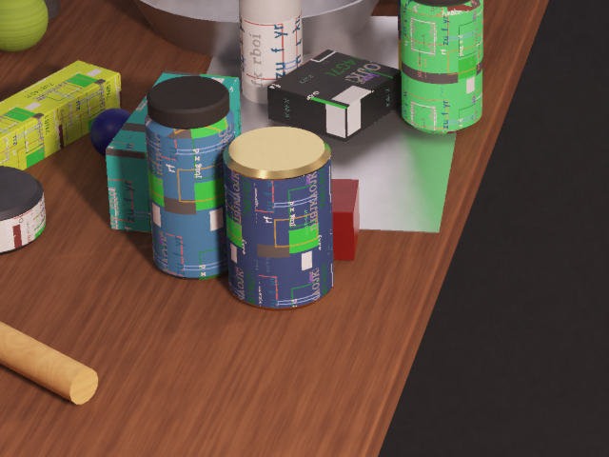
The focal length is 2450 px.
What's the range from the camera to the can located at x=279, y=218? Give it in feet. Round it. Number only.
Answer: 5
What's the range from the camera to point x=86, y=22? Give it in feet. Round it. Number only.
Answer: 7
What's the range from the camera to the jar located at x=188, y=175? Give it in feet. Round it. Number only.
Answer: 6
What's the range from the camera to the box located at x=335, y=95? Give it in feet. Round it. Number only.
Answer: 6
